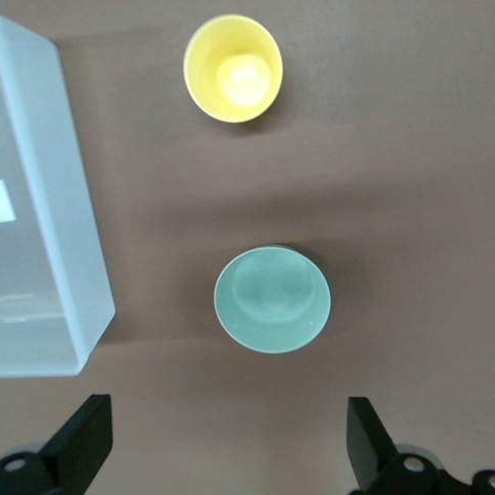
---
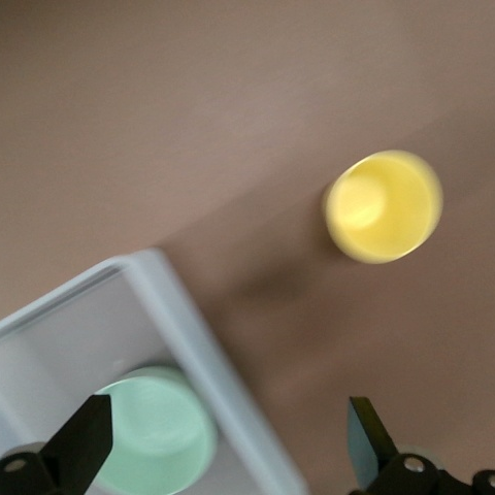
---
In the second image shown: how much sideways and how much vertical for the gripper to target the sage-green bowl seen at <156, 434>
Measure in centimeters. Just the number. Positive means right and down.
-9.3, 14.5
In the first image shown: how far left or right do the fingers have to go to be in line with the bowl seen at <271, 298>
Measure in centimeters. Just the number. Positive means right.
2.7
